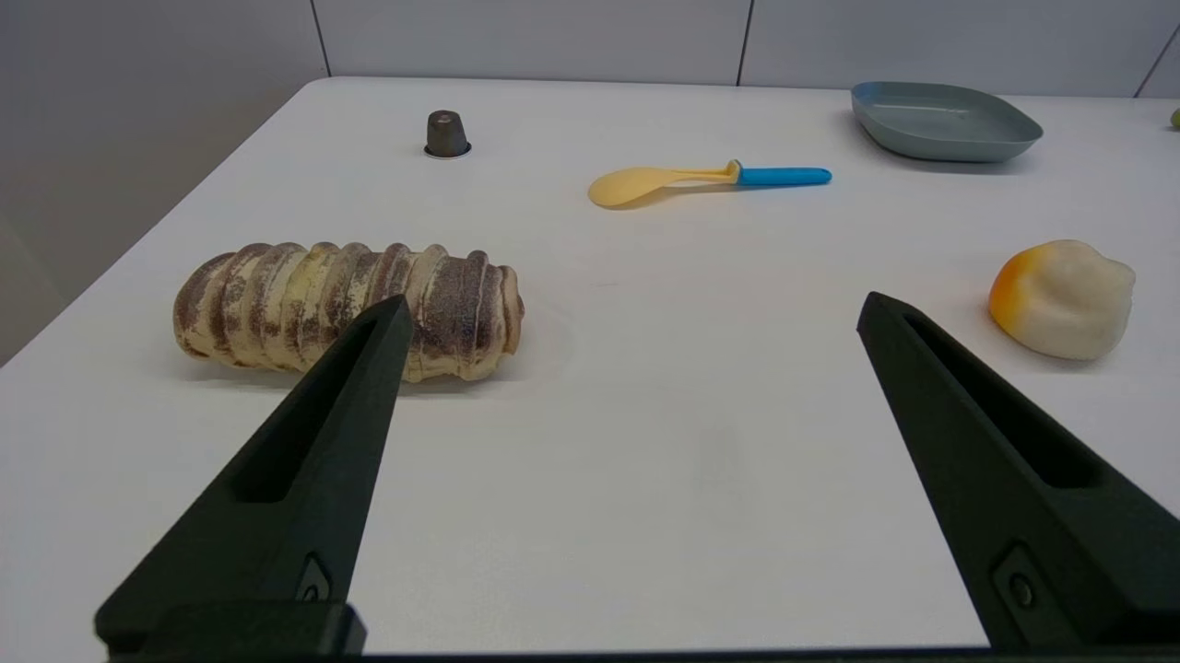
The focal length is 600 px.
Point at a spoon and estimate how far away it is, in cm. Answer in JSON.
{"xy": [629, 182], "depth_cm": 40.0}
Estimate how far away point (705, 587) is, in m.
0.20
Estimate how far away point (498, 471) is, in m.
0.23
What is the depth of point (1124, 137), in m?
0.51
